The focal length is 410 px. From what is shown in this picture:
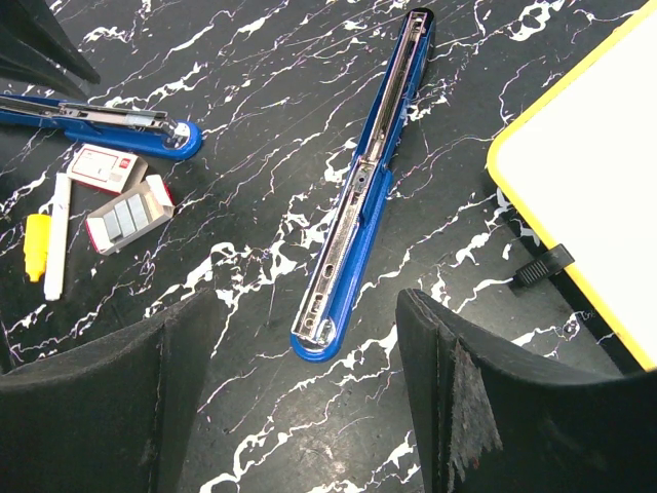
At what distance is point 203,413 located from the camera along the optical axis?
29.3 centimetres

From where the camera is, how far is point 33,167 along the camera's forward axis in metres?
0.407

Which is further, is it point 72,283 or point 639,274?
point 72,283

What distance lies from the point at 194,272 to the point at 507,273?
0.780 ft

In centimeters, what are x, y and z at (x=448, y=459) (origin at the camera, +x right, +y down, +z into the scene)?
(2.8, 5.0, 9.6)

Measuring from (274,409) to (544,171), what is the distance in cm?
23.7

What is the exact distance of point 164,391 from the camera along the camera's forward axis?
100 mm

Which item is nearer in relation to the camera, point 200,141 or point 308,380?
point 308,380

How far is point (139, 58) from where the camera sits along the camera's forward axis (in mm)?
419

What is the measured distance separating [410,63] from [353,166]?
0.098 meters

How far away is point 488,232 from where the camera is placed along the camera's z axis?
0.935 feet

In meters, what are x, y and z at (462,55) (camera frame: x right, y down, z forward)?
(0.110, -0.161, 0.332)

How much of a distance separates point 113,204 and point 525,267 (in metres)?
0.334

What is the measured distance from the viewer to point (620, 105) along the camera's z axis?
0.221 m

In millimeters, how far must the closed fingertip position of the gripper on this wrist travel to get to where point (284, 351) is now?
156

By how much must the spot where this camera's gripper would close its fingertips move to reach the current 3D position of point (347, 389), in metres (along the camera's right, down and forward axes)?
(0.021, 0.078, 0.126)

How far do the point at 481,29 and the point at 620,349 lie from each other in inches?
10.53

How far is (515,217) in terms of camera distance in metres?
0.284

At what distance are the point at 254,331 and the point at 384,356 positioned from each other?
9.8 centimetres

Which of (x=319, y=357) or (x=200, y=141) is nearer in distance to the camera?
(x=319, y=357)

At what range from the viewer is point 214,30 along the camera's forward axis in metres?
0.406

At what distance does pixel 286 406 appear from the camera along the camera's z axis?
11.07 inches

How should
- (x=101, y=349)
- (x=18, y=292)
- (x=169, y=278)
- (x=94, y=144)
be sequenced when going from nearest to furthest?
1. (x=101, y=349)
2. (x=169, y=278)
3. (x=18, y=292)
4. (x=94, y=144)

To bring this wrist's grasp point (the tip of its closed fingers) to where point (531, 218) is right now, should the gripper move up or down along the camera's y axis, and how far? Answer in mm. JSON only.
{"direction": "up", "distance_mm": 37}

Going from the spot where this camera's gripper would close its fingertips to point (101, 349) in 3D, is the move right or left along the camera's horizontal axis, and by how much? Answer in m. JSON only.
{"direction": "left", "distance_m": 0.040}

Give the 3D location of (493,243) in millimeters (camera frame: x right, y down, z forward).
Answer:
(115, -4, 282)

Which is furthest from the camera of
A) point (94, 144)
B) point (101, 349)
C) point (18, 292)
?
point (94, 144)
